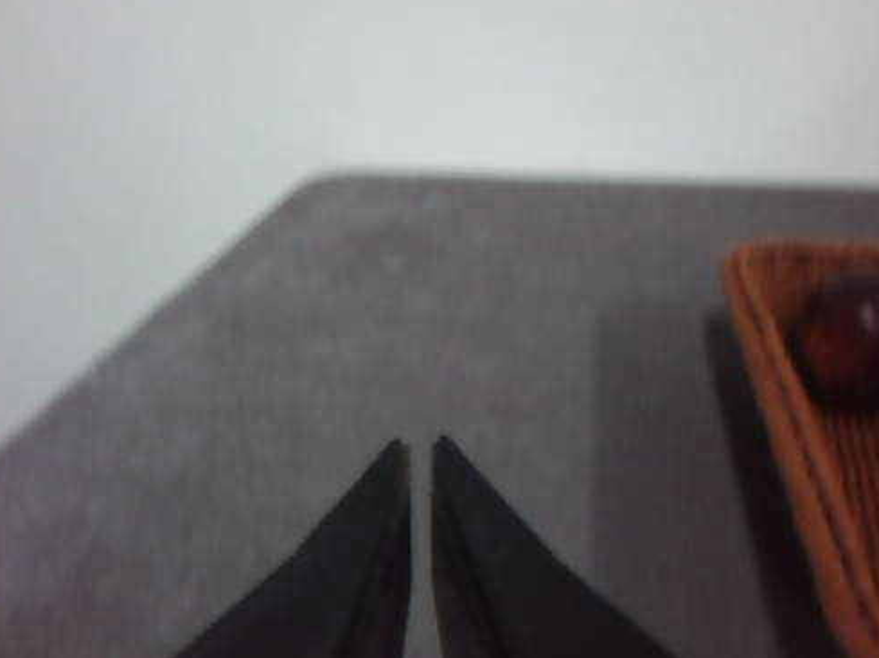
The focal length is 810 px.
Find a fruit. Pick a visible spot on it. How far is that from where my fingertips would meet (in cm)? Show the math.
Where the fingertips would meet: pixel (428, 463), depth: about 12.3 cm
Fruit: pixel (869, 337), depth: about 34.7 cm
Forward = object depth - fingertip depth = 34.7 - 12.3 = 22.4 cm
Right of the fingertips: about 18.8 cm
Down from the fingertips: about 0.0 cm
Total distance = sqrt(forward^2 + right^2 + down^2) = sqrt(22.4^2 + 18.8^2 + 0.0^2) = 29.2 cm
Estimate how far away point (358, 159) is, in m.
0.765
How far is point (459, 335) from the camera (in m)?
0.479
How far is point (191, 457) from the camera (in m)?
0.376
